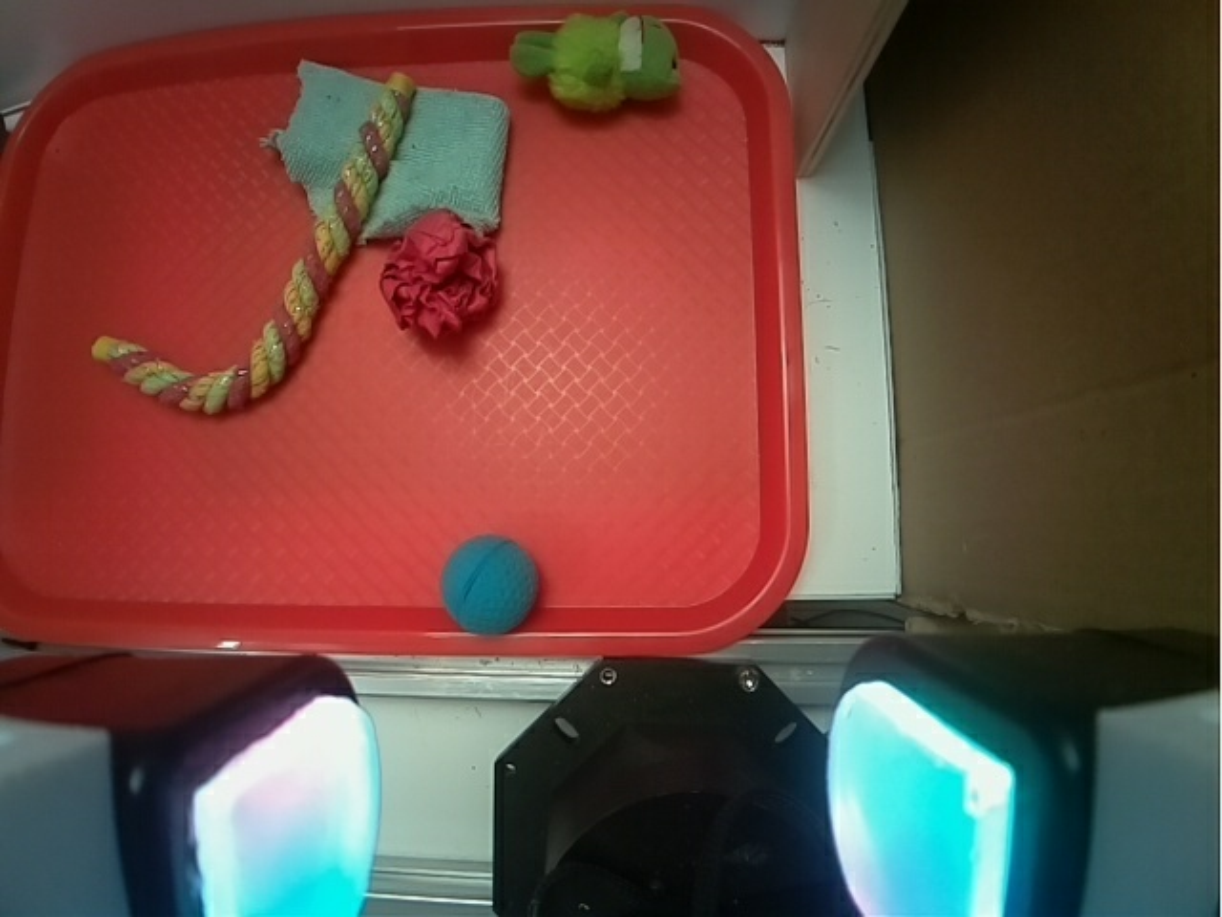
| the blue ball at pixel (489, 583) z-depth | 10 inches. |
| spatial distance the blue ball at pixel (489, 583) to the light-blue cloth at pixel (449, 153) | 8 inches. |
